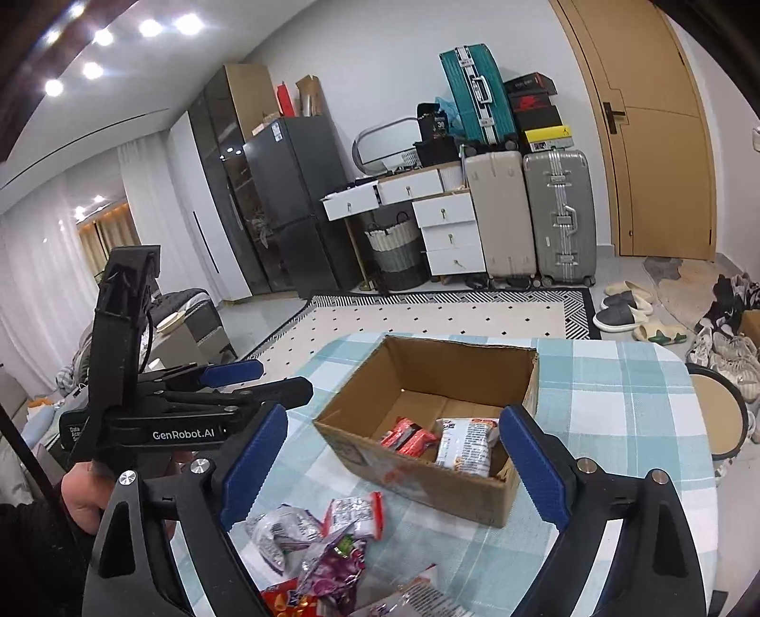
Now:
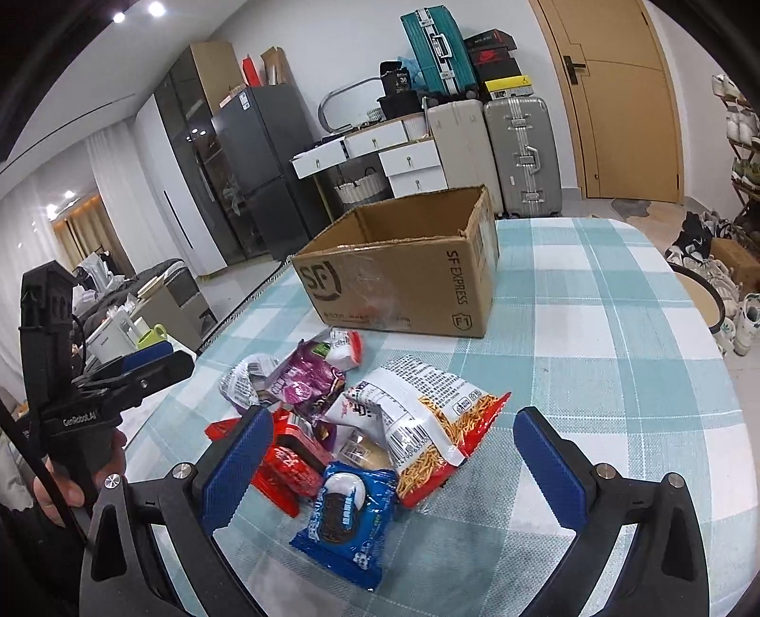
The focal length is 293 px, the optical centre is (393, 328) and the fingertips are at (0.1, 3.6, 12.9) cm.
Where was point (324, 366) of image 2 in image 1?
[348, 562]
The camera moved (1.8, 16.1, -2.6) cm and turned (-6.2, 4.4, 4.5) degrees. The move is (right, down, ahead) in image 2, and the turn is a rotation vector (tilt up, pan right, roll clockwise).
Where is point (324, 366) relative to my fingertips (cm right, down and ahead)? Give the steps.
Same point in image 1: (348, 562)
Lens distortion: too large to triangulate
Estimated depth ≈ 24.3 cm
Right of the camera ≈ -5.9 cm
Down from the camera ≈ 3.2 cm
From the fingertips = (right, down, depth) − fingertips = (-5.9, 3.2, 24.3) − (0.1, 3.6, 12.9) = (-6.0, -0.4, 11.4) cm
Would the fingertips close on that exact spot? no
